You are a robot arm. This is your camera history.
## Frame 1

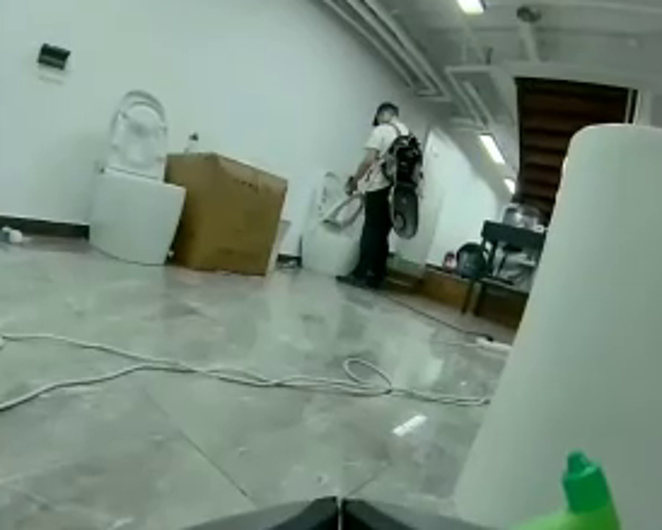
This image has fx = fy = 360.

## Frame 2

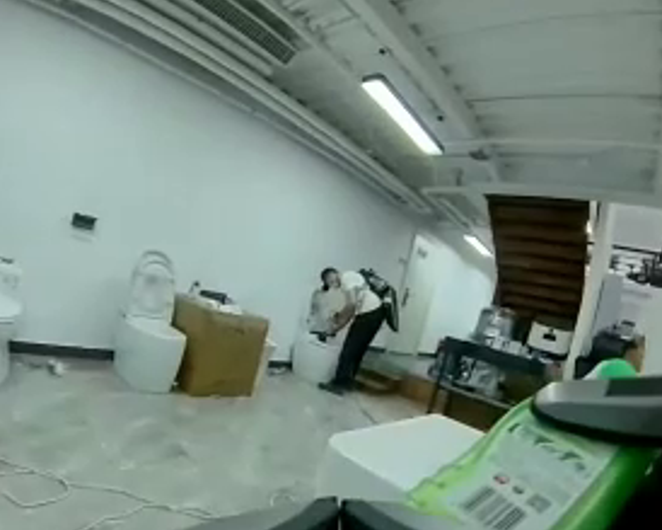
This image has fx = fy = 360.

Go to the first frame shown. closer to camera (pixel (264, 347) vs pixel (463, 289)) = pixel (264, 347)
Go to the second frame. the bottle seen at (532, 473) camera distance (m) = 0.16
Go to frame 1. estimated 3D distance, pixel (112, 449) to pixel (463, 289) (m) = 3.61
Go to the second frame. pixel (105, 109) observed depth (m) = 2.59
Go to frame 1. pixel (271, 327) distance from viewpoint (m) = 1.23
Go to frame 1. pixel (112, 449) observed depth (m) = 0.42
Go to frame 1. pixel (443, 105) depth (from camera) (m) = 5.43
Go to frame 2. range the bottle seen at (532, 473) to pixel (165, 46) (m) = 3.62
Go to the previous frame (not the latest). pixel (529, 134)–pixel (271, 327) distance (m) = 4.62
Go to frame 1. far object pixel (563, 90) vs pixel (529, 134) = pixel (529, 134)
